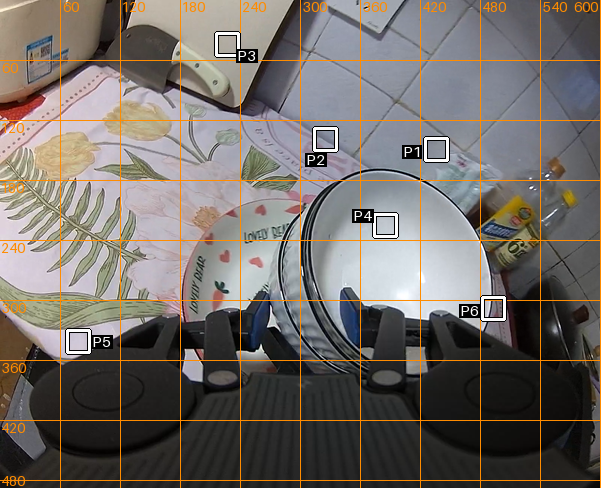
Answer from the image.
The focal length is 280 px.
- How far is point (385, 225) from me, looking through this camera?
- About 6.8 inches
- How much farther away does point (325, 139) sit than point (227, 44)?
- About 5.6 inches
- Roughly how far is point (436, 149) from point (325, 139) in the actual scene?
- About 7.5 inches
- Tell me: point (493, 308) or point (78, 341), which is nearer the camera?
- Point (78, 341)
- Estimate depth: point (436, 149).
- About 16.5 inches
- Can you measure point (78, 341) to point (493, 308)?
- About 24.3 inches
